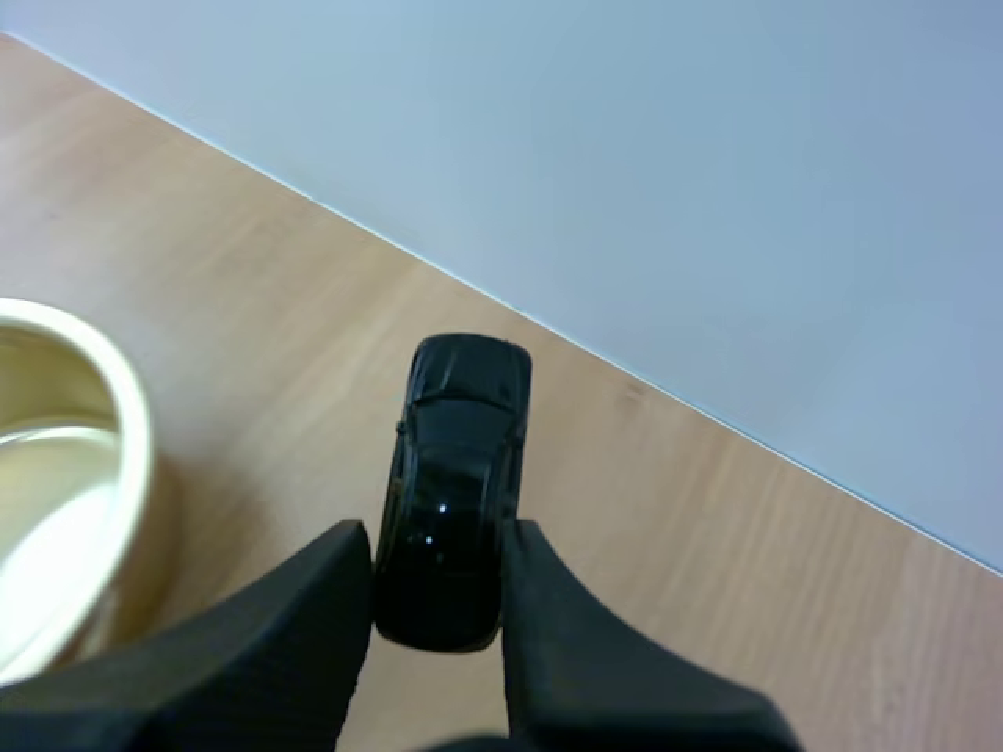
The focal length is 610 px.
The small black toy car less wide than 1 centimetre? Answer yes or no. Answer: no
Give the true size of the small black toy car along its longest axis. Give it in cm. Reply in plain English. Answer: around 6.6 centimetres
